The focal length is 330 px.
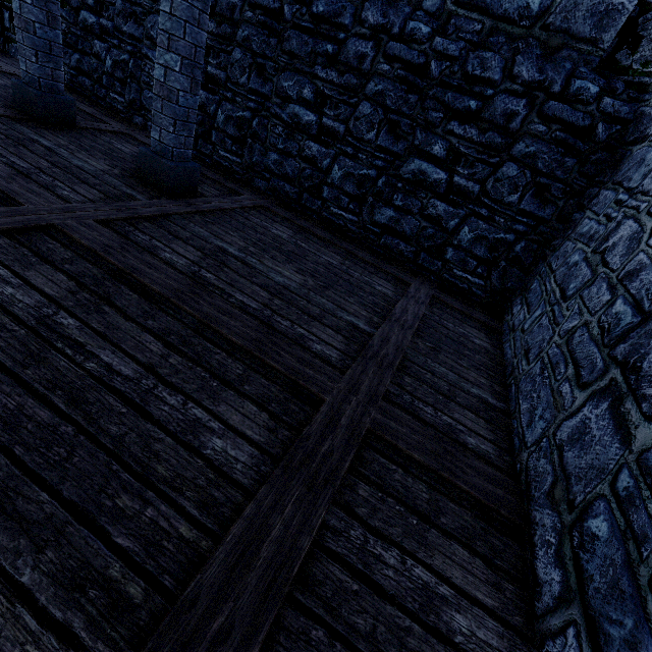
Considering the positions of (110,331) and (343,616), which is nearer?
(343,616)

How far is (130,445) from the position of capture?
1502mm

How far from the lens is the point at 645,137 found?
11.6 feet

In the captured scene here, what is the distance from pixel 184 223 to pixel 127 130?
3.84 metres

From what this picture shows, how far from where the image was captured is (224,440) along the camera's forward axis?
1690 mm

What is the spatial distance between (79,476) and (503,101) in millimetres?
5558

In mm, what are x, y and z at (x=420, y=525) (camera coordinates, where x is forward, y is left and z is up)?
(1697, -491, -1037)

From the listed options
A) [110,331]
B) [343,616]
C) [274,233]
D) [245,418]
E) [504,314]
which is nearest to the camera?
[343,616]

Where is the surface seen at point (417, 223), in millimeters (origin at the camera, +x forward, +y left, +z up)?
(4969, -1390, 1560)

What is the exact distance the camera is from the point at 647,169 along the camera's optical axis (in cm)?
303

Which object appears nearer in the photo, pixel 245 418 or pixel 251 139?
pixel 245 418

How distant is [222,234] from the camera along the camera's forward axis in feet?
12.4

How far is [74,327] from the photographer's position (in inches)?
76.2

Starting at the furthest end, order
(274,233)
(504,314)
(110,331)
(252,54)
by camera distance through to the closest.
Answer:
1. (252,54)
2. (504,314)
3. (274,233)
4. (110,331)

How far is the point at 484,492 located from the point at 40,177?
15.8 feet

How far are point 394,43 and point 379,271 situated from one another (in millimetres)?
3042

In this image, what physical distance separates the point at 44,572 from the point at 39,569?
0.06ft

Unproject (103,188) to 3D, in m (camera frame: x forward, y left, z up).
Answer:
(3.63, 2.48, 1.53)

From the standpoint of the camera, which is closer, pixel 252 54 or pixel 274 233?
pixel 274 233

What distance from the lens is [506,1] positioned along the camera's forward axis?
4.07m

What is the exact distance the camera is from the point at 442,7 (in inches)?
171

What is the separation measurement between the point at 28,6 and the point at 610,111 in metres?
7.26

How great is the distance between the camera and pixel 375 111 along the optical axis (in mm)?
4715
